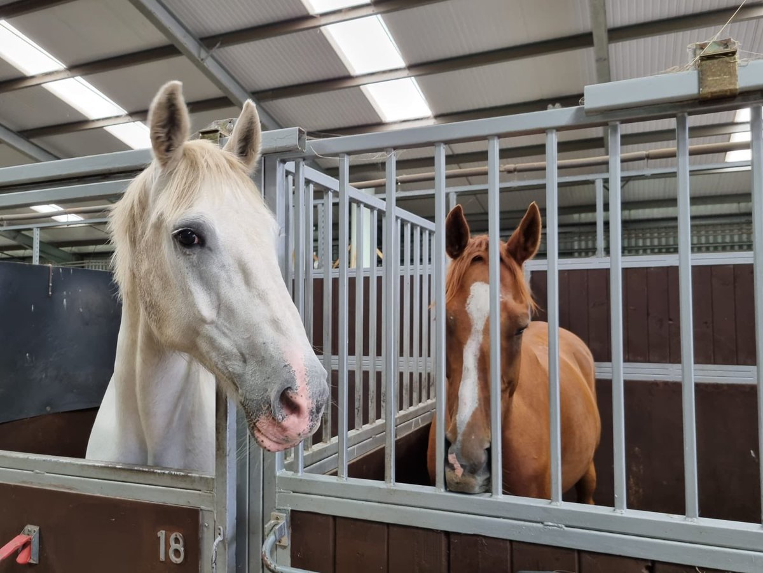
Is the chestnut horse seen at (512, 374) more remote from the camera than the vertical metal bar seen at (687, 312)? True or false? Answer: true
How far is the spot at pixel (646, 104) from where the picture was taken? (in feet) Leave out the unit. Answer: 3.7
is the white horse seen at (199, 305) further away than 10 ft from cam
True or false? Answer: false
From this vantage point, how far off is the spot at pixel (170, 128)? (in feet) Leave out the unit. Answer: 4.3
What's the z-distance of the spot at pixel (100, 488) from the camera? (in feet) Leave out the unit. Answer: 4.8
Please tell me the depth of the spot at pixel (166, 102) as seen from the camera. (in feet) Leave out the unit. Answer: 4.2
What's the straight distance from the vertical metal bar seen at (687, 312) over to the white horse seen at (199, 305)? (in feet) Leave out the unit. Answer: 3.3
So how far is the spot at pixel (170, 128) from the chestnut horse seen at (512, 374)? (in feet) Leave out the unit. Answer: 3.8
